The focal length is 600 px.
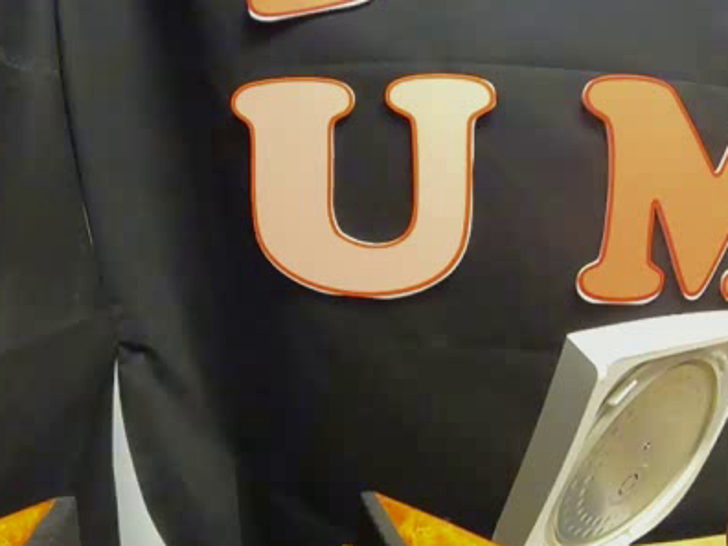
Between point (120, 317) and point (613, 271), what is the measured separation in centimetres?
68.6

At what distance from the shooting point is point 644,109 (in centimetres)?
65.6

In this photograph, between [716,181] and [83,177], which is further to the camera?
[83,177]

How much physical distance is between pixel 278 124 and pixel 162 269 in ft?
0.964

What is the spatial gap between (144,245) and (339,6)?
472 mm

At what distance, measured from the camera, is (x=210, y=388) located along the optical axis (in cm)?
89.0

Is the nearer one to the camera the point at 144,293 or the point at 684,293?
the point at 684,293

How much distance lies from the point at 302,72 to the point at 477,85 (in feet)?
0.753

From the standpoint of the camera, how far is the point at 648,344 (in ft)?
1.183

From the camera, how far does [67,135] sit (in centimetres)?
73.3

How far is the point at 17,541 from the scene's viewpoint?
10.5 centimetres

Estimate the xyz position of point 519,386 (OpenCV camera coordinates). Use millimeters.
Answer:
(207, 164, 736)

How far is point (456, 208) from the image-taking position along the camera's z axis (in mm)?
724

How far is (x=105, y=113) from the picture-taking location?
756 mm

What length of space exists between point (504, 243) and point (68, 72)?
66.3 cm

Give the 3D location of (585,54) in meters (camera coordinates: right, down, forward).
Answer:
(0.297, -0.304, 0.666)

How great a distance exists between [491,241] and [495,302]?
3.37 inches

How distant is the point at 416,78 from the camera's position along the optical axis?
704 mm

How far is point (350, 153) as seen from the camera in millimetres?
740

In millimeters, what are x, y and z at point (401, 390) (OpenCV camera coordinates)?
(56, 179, 784)

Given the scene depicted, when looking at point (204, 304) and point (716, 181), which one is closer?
point (716, 181)
